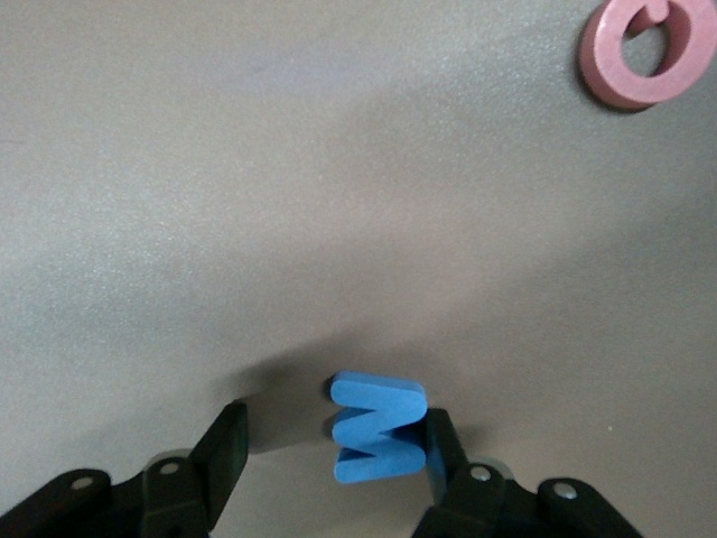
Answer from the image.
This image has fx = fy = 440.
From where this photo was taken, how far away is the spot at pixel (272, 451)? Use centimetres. around 15.2 cm
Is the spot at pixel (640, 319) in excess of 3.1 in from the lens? yep
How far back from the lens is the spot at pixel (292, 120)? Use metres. around 0.130 m
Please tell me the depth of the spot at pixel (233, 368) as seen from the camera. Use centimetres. around 14.6 cm
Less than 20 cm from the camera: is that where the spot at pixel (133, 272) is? yep
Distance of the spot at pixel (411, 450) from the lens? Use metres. around 0.141 m
